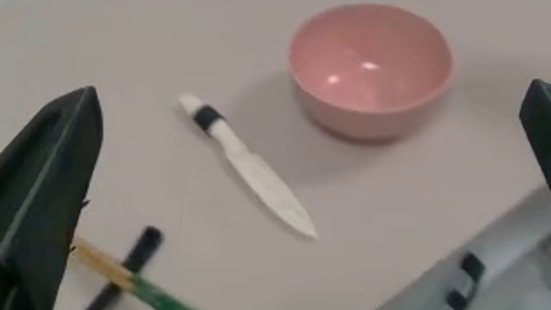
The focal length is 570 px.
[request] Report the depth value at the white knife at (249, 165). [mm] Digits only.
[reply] 520
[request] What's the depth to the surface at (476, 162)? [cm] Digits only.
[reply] 53.4
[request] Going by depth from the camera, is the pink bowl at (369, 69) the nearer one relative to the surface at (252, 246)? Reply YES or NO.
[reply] NO.
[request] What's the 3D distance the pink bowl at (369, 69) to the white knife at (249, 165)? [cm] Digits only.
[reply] 17.0
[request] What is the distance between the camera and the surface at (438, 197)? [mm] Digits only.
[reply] 507
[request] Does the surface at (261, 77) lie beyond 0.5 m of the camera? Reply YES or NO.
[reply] YES.
